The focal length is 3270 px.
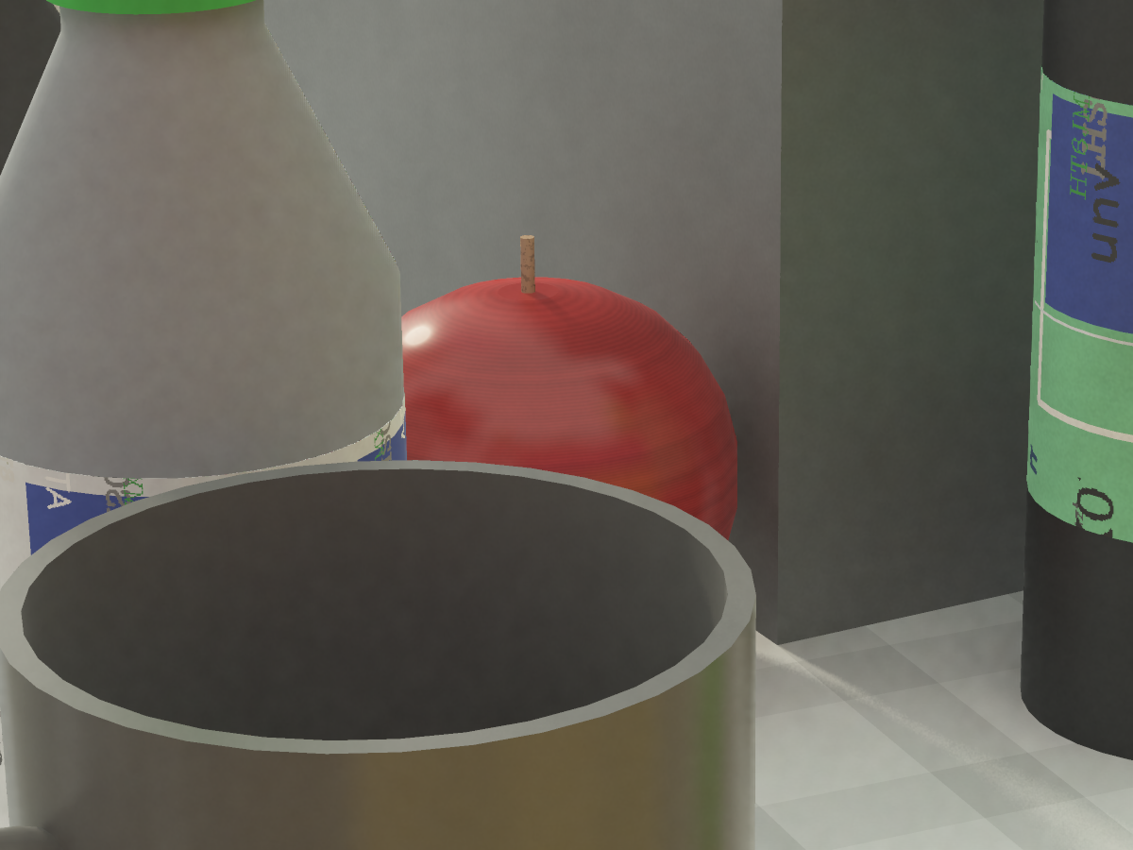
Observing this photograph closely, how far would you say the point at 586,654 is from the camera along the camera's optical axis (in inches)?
15.20

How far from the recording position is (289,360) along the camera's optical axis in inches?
16.10

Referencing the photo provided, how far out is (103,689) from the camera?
0.374 metres

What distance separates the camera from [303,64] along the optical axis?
2.556ft

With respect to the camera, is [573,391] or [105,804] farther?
[573,391]

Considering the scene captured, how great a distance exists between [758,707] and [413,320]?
0.093 metres

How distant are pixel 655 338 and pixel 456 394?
3.9 centimetres

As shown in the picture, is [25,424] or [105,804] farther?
[25,424]

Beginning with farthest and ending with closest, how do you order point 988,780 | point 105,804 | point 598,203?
1. point 598,203
2. point 988,780
3. point 105,804

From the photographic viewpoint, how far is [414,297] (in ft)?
2.433

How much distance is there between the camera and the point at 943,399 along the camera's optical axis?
613 mm

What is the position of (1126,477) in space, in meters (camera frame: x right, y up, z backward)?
(0.094, -0.009, -0.547)

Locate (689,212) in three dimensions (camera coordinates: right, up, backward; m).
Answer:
(0.023, 0.040, -0.615)

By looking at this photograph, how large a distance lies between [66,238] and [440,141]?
31.1 cm

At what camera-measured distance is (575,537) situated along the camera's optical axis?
0.382 metres

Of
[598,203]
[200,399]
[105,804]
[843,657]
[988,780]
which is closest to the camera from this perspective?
[105,804]

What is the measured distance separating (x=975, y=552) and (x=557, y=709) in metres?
0.249

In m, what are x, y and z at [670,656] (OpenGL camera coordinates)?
(0.012, -0.027, -0.375)

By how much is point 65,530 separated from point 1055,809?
7.96 inches

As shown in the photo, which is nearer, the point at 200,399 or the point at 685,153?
the point at 200,399

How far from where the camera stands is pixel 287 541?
1.269ft

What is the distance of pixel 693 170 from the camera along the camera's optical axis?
2.004 ft

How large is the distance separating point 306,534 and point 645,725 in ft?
0.250
